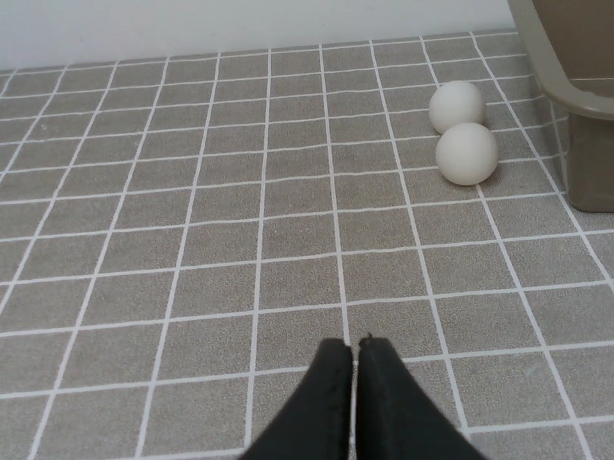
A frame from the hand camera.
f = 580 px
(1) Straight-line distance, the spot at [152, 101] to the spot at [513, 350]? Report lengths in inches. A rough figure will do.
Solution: 14
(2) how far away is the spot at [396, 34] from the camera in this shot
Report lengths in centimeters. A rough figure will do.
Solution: 55
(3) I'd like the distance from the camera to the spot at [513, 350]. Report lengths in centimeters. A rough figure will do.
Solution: 28
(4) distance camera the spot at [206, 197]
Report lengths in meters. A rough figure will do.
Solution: 0.38
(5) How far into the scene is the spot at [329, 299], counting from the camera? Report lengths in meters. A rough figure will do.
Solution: 0.31
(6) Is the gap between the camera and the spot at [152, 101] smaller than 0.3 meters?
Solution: No
